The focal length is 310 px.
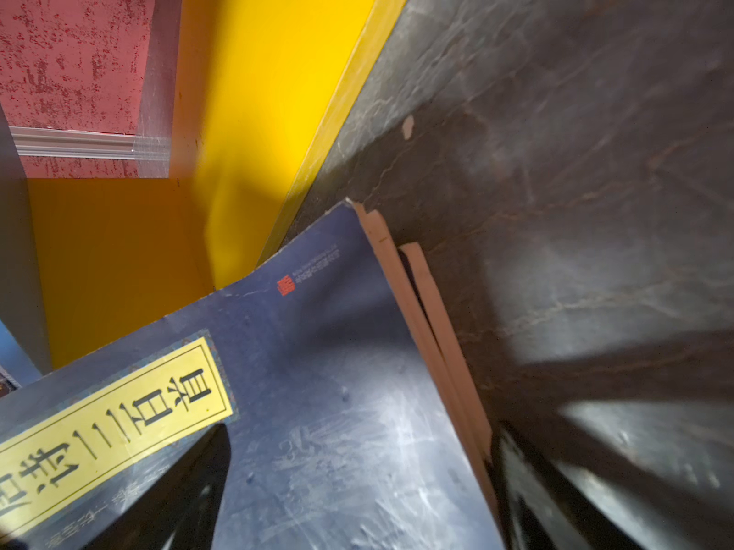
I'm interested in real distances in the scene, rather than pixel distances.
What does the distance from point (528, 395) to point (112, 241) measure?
355 millimetres

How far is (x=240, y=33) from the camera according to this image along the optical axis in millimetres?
172

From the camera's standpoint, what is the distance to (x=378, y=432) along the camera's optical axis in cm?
9.7

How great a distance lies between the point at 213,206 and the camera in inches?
10.13

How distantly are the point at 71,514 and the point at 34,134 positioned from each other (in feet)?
2.339

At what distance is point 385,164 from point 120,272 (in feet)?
0.942

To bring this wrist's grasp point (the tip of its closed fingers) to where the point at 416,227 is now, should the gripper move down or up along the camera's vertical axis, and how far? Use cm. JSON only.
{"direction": "up", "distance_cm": 6.5}

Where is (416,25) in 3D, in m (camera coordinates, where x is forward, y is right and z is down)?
(0.105, 0.017, -0.080)

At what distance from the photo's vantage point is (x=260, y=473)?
11.2 centimetres

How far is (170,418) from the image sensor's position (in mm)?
114

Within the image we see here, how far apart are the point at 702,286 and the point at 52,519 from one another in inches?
8.29

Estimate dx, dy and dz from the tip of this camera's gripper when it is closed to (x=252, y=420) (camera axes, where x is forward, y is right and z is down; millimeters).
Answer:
(15, -36, 1)

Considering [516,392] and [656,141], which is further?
[516,392]

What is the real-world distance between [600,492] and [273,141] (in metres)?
0.187

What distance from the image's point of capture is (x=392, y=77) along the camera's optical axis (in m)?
0.116

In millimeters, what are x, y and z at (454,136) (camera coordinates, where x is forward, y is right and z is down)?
(103, 29, -43)

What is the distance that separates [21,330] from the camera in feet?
0.538

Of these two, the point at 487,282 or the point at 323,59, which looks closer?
the point at 487,282

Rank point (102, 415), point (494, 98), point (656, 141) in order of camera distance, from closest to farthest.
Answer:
point (656, 141)
point (494, 98)
point (102, 415)

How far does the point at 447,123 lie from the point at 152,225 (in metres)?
0.330

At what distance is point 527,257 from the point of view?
9.3 centimetres

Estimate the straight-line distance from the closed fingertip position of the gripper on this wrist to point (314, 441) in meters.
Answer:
0.018

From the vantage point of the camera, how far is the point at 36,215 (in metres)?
0.258

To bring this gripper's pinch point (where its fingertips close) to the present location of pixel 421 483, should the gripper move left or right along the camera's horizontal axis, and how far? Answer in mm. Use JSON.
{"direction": "right", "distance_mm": 21}

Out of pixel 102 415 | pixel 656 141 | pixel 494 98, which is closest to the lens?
pixel 656 141

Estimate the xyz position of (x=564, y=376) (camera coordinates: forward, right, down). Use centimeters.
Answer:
(9.2, 5.6, 2.7)

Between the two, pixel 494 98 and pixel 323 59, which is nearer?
pixel 494 98
